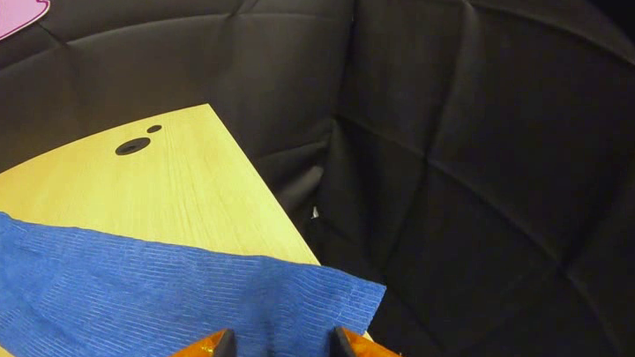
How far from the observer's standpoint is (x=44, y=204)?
22.2cm

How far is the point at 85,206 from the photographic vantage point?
0.220m

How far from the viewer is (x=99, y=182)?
10.36 inches

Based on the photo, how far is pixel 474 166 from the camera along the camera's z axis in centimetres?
44.0

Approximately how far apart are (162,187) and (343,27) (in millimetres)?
563

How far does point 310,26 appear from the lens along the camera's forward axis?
0.536m

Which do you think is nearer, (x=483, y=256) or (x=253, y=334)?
(x=253, y=334)

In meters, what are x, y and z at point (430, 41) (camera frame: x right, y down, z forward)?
(0.213, -0.294, 0.432)

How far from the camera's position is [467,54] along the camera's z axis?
0.383m

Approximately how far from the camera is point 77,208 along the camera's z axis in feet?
0.713

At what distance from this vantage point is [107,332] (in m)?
0.105

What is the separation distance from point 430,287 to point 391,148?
14.35 inches

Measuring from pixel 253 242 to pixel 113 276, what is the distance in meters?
0.105

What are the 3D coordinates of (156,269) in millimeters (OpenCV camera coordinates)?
(-105, 64, 154)

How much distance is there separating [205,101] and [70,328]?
20.78 inches

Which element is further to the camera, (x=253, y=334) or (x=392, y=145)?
(x=392, y=145)

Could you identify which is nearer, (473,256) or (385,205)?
(473,256)
